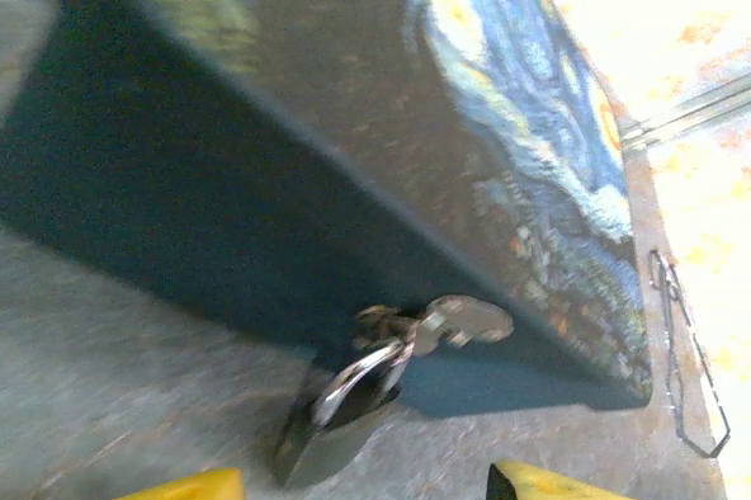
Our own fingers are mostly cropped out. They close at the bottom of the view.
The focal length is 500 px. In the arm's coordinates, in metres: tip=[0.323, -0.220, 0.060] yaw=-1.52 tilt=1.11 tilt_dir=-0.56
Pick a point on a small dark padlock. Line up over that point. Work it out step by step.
Small dark padlock: at (330, 430)
Where the gripper would land: (223, 492)
Offset right in the picture ≈ 0.011 m
Offset up in the picture ≈ 0.014 m
Picture right, in the arm's axes = (cos(yaw), sin(yaw)) = (cos(-1.52), sin(-1.52)) = (0.051, -0.999)
Picture up, in the arm's axes = (-sin(yaw), cos(yaw)) = (0.999, 0.051)
Move = offset right × picture right + offset up × picture up = 0.011 × (0.051, -0.999) + 0.014 × (0.999, 0.051) = (0.015, -0.010) m
New position = tip + move = (0.323, -0.220) + (0.015, -0.010) = (0.338, -0.230) m
Length of the move = √(0.015² + (-0.010)²) = 0.018 m
Lined up already (within 0.02 m)? 0.018 < 0.02, so yes
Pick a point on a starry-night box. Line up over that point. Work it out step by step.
Starry-night box: at (341, 152)
Where the gripper would land: (223, 492)
Offset right in the picture ≈ -0.034 m, ignoring height (the point only appears right of the landing spot because of the viewpoint)
Offset up in the picture ≈ 0.044 m
Picture right, in the arm's axes = (cos(yaw), sin(yaw)) = (cos(-1.52), sin(-1.52)) = (0.051, -0.999)
Picture up, in the arm's axes = (-sin(yaw), cos(yaw)) = (0.999, 0.051)
Move = offset right × picture right + offset up × picture up = -0.034 × (0.051, -0.999) + 0.044 × (0.999, 0.051) = (0.042, 0.036) m
New position = tip + move = (0.323, -0.220) + (0.042, 0.036) = (0.365, -0.184) m
Length of the move = √(0.042² + 0.036²) = 0.055 m
Lined up already (within 0.02 m)? 0.055 ≥ 0.02, so no
